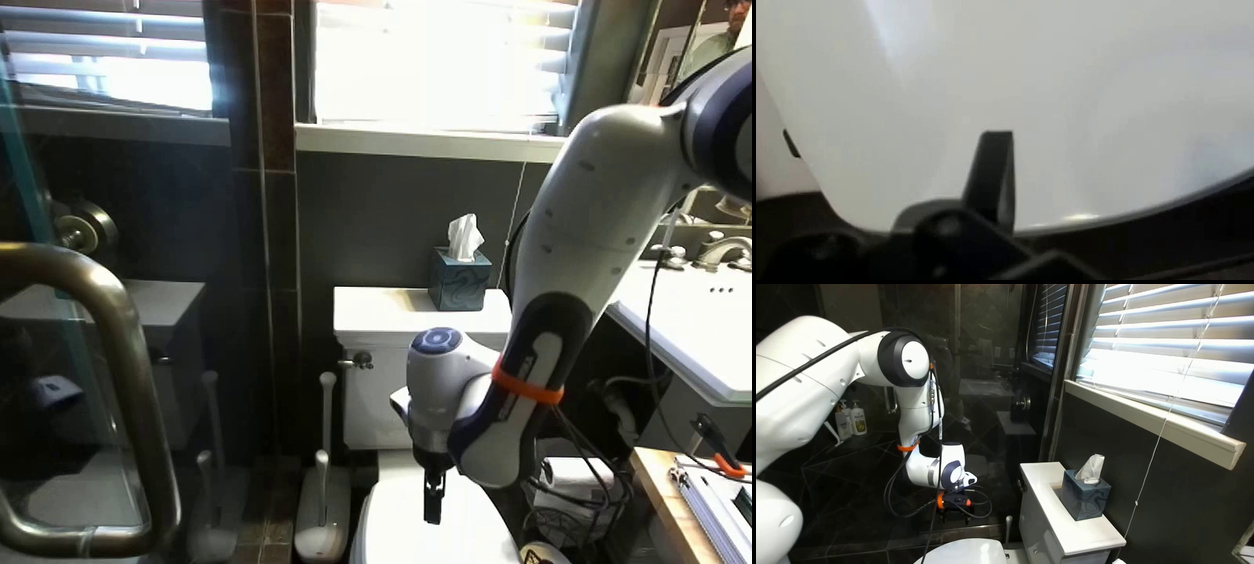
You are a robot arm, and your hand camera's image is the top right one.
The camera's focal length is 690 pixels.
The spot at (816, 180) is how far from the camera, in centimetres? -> The spot at (816, 180) sits about 45.1 centimetres away.
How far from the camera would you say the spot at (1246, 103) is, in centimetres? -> Estimated at 42.3 centimetres.
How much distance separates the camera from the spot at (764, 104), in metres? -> Depth: 0.481 metres.
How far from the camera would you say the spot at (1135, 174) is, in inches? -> It's about 17.3 inches away.
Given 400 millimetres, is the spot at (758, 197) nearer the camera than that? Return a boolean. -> False
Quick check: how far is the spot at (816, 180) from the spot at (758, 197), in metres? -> I get 0.076 metres.
